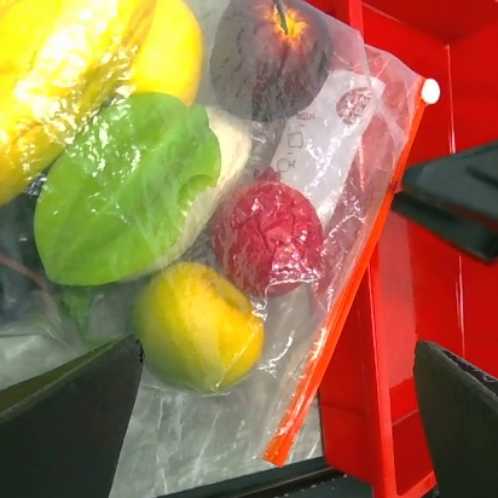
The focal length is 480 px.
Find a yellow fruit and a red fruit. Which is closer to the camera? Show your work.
Yellow fruit: at (33, 67), depth: about 16.0 cm
Red fruit: at (266, 229), depth: about 21.6 cm
Comparison: 16.0 < 21.6
Closer to the camera: yellow fruit
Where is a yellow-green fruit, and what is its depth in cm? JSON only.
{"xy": [198, 329], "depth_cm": 20.8}
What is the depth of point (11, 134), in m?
0.16
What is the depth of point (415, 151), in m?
0.49
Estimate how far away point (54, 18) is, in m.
0.16
